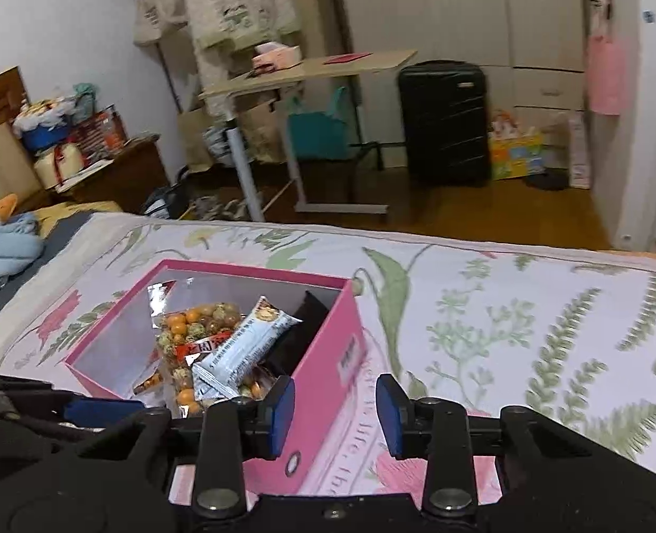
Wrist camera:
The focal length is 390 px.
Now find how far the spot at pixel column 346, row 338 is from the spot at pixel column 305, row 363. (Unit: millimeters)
77 millimeters.
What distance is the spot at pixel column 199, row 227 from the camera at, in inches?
32.0 inches.
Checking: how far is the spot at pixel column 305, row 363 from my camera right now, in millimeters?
317 millimeters.
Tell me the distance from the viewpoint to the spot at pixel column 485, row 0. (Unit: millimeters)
1277 millimeters.
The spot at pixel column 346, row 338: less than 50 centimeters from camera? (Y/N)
Y.
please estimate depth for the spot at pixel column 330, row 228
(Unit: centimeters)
71.3 centimeters.
